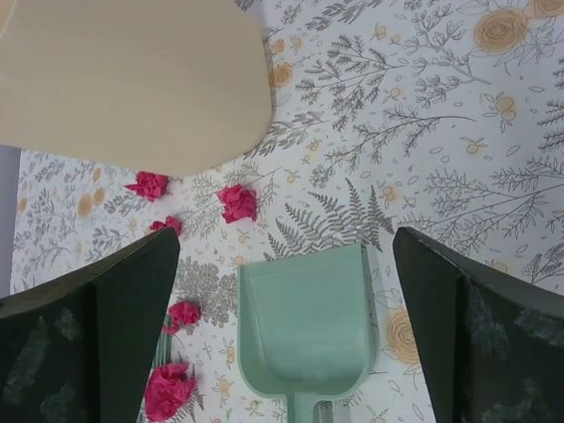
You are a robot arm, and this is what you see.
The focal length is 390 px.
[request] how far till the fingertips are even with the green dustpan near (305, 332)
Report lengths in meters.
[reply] 0.053 meters
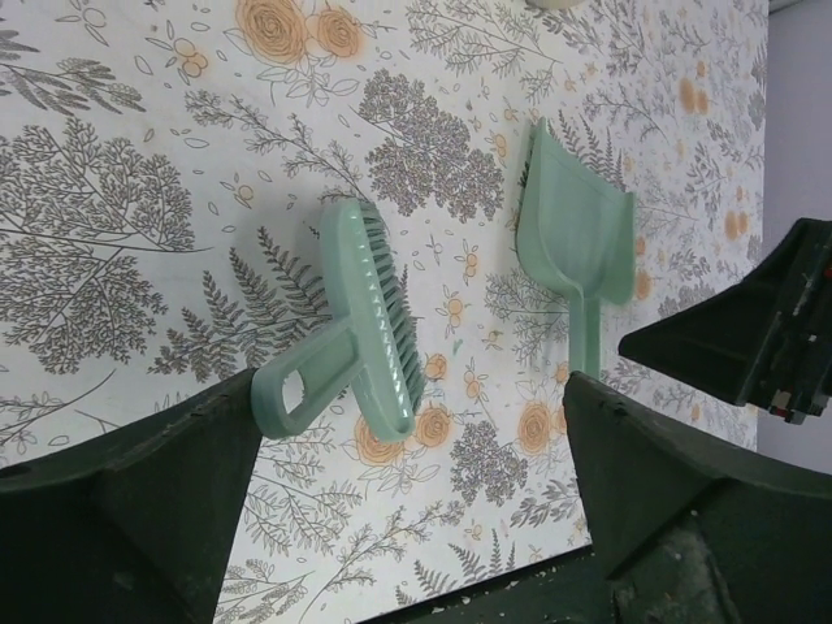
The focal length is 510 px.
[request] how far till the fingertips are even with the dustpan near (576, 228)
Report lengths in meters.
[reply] 0.260 meters
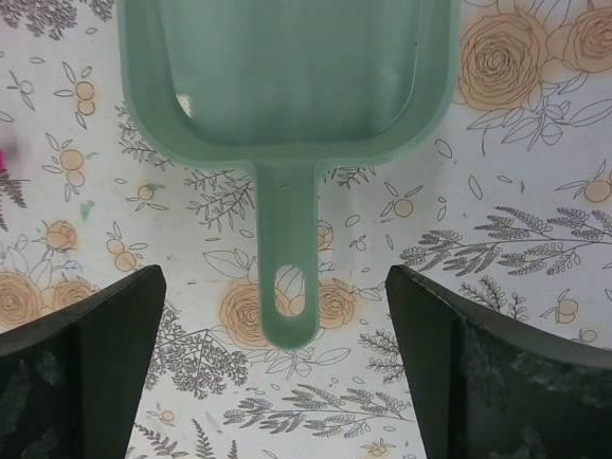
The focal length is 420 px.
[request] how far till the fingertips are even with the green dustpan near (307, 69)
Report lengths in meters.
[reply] 0.098 meters
